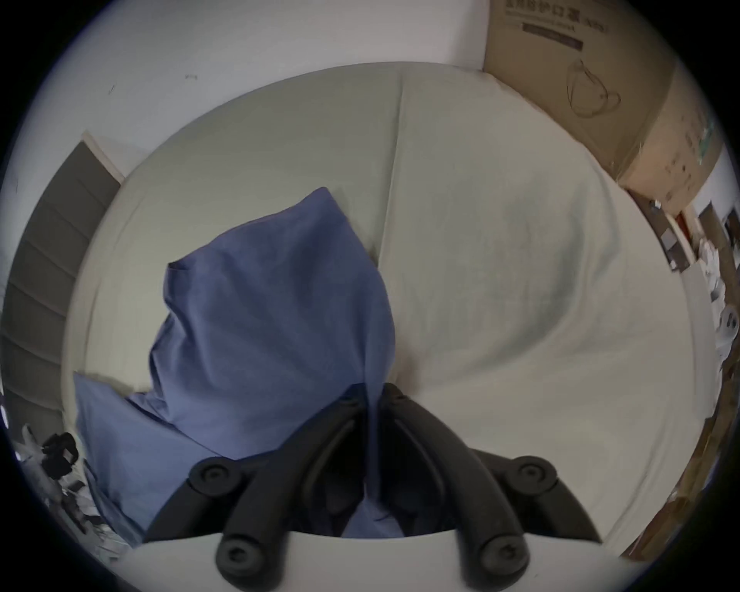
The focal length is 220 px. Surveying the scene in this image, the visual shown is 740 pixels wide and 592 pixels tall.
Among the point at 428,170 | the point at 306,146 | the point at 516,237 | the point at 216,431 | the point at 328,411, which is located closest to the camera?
the point at 328,411

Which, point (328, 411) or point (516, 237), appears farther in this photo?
point (516, 237)

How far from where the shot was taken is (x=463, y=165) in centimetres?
16.4

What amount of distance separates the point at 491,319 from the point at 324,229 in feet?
0.40

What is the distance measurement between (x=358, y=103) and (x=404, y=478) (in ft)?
1.28

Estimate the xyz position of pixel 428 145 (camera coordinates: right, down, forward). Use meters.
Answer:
(0.058, -0.149, 0.178)

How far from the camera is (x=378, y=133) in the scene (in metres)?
0.19

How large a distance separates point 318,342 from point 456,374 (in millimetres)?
79

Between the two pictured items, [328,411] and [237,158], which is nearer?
[328,411]

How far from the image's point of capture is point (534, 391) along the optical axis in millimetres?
96

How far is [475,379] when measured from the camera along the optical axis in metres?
0.10

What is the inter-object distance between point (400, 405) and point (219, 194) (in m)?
0.26

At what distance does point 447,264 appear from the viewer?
12.9 cm

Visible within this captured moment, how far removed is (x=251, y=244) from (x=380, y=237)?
0.10 meters

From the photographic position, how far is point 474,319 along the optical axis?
11.5 cm

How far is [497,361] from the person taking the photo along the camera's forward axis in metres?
0.10

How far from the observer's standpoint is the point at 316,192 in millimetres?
158

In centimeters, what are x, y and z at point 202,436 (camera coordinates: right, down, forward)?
(-12.0, 10.1, 10.5)

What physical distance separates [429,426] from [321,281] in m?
0.10

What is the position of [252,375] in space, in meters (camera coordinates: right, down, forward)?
(-0.072, 0.049, 0.117)

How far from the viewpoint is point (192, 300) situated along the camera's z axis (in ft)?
0.45

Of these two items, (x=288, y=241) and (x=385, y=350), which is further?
(x=288, y=241)

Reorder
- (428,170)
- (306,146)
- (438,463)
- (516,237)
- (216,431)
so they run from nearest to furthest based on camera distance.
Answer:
(438,463)
(216,431)
(516,237)
(428,170)
(306,146)
